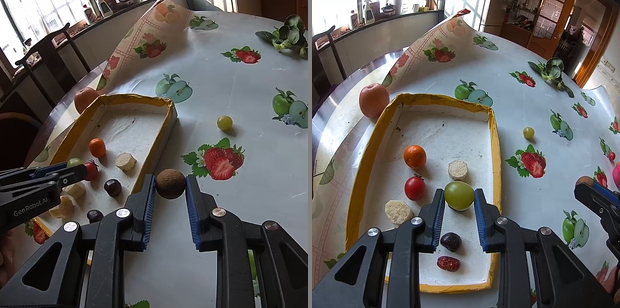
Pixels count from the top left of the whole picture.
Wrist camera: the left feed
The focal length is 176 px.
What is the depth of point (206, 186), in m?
0.23
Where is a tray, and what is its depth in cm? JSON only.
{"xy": [164, 137], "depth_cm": 28.5}
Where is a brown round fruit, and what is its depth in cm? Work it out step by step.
Position in the image: (170, 184)
Endpoints: (170, 168), (170, 199)
Span in pixels = 199 - 168 = 31 px
Physical span ≈ 2.1 cm
Depth = focal length * physical span / span in pixels = 176 * 2.1 / 31 = 11.9 cm
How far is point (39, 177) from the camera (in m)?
0.15
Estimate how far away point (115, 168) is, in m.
0.29
